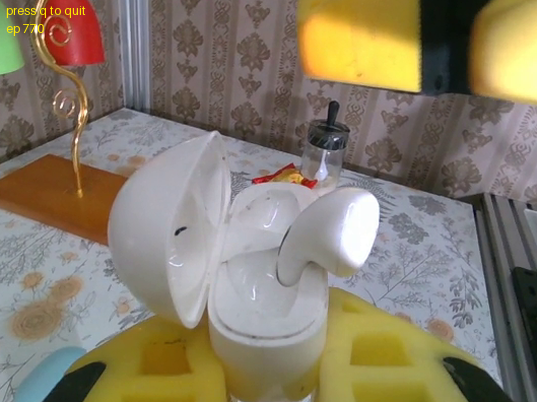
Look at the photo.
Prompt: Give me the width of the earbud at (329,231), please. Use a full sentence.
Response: The earbud at (329,231) is approximately 17 millimeters in width.

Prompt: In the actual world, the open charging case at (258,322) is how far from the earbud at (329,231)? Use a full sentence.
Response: As the crow flies, the open charging case at (258,322) to the earbud at (329,231) is 18 millimeters.

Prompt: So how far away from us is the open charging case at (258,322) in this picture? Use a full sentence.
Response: Relative to the camera, the open charging case at (258,322) sits at a depth of 60 millimeters.

